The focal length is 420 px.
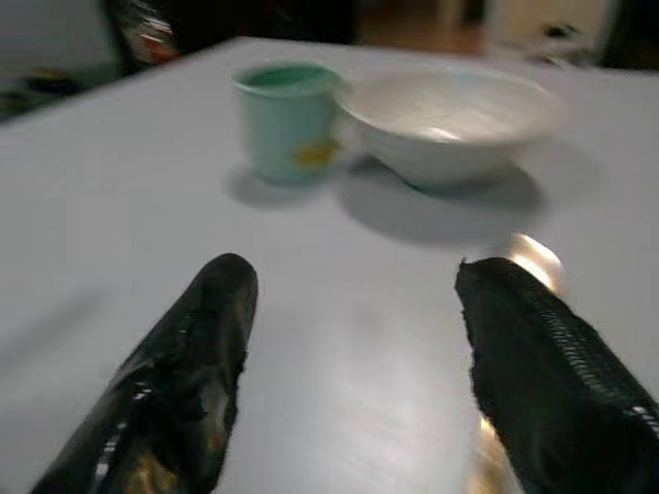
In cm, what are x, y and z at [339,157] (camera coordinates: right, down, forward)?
(0.6, -7.6, 37.6)

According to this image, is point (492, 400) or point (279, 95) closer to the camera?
point (492, 400)

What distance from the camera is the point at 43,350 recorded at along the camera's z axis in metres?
0.220

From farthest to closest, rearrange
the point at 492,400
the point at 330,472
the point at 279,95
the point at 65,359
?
1. the point at 279,95
2. the point at 65,359
3. the point at 330,472
4. the point at 492,400

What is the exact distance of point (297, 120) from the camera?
0.305 meters

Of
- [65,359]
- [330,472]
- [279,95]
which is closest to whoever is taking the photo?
[330,472]

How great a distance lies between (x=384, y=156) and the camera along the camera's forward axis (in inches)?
11.72

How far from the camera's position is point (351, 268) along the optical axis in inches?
10.43

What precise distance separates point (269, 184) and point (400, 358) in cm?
19.6

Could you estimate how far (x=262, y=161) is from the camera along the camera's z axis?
1.083ft

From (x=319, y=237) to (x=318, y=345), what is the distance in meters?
0.094

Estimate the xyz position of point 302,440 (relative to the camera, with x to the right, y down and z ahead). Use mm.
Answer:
(-13, 84, 177)

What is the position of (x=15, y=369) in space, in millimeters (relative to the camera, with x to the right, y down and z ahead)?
(-160, 64, 210)

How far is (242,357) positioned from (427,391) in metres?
0.131

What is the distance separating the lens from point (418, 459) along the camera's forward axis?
0.559ft

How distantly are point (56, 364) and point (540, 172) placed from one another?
36.5cm

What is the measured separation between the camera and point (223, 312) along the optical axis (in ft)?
0.261

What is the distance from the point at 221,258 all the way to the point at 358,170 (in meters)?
0.276

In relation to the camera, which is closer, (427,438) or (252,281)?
(252,281)

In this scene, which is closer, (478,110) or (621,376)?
(621,376)

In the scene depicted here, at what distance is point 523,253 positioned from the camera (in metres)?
0.267

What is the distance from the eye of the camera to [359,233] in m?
0.295

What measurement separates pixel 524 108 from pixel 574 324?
12.26 inches
